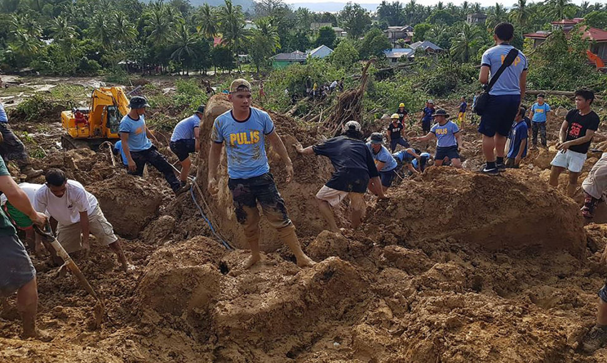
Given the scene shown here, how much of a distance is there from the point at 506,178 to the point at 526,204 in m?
0.38

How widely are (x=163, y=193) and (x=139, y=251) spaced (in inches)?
85.9

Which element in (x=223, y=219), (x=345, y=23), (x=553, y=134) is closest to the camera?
(x=223, y=219)

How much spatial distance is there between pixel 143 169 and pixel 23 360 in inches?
212

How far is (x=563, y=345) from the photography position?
286cm

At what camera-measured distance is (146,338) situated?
10.9 ft

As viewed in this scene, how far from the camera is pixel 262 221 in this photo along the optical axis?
5.20 m

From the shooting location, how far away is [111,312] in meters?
3.72

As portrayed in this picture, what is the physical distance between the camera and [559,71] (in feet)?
76.0

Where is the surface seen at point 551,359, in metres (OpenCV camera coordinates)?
(1.68, 1.20, 2.78)

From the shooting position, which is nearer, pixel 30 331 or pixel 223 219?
pixel 30 331

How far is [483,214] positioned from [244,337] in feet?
9.72

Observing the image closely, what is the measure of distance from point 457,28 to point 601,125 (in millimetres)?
41775

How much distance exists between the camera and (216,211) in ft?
19.4

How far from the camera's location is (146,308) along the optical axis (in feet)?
11.7

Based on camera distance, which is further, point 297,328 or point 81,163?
point 81,163

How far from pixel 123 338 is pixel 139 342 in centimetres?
13

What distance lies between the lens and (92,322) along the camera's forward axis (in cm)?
354

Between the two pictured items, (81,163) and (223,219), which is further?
(81,163)

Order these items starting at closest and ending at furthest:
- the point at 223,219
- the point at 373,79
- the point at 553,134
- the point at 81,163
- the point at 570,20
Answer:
the point at 223,219 → the point at 81,163 → the point at 553,134 → the point at 373,79 → the point at 570,20

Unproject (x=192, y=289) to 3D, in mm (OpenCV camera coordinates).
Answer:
(-993, 965, 3666)

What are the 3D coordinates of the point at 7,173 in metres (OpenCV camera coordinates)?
(-2.23, -0.06, 3.09)

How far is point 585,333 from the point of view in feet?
9.77
